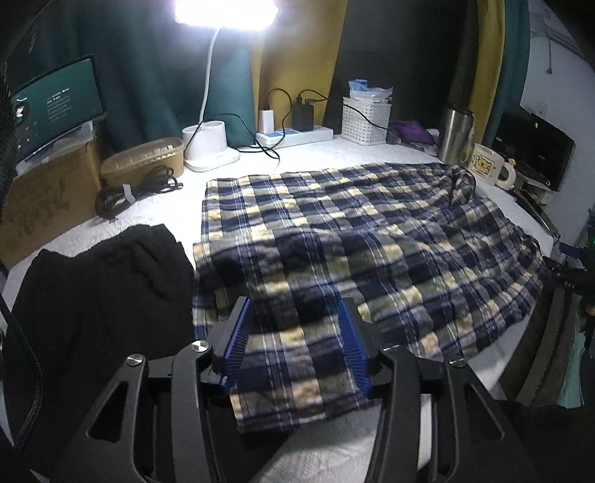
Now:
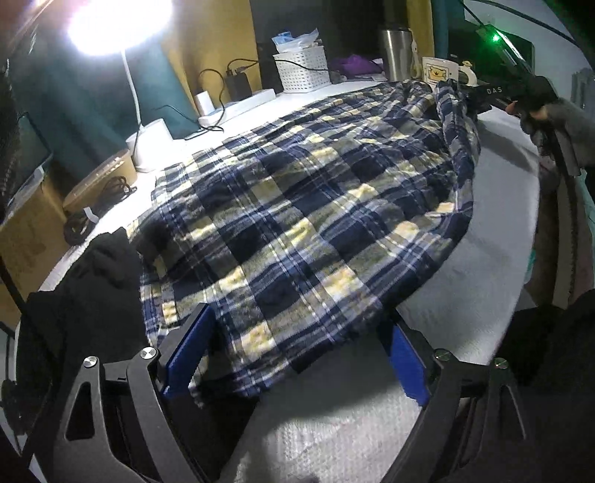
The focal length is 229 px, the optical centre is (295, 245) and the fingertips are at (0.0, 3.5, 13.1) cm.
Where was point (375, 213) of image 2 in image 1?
[416, 321]
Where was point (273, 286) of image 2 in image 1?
[329, 355]
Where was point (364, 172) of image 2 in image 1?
[417, 275]
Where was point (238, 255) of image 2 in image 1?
[302, 317]
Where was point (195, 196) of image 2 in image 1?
[277, 251]
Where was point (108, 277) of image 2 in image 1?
[149, 280]
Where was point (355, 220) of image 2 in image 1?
[401, 322]
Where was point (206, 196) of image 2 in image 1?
[288, 256]
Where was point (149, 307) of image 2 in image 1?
[202, 333]
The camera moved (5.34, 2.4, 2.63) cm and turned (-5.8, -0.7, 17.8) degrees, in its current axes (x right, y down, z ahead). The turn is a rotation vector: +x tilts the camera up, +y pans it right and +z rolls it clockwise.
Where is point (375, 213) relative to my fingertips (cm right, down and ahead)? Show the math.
In image 1: (416, 321)
Lens distortion: too large to triangulate
Depth ≈ 12.0 cm
Right of the camera ≈ 4.4 cm
Down from the camera ≈ -1.8 cm
From the fingertips = (right, down, depth) − fingertips = (4.4, -1.8, 12.0) − (0.0, 3.5, 13.1) = (4.4, -5.3, -1.1) cm
Between the fingers? no
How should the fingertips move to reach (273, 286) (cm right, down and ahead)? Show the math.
In image 1: (329, 355)
Lens distortion: too large to triangulate
Depth ≈ 11.4 cm
Right of the camera = (x − centre x) × depth / focal length = (273 − 295) × 11.4 / 229 = -1.1 cm
Down from the camera = (y − centre y) × depth / focal length = (286 − 245) × 11.4 / 229 = 2.0 cm
From the fingertips = (right, down, depth) − fingertips = (-1.1, 2.0, 11.4) − (0.0, 3.5, 13.1) = (-1.1, -1.5, -1.7) cm
Between the fingers? maybe
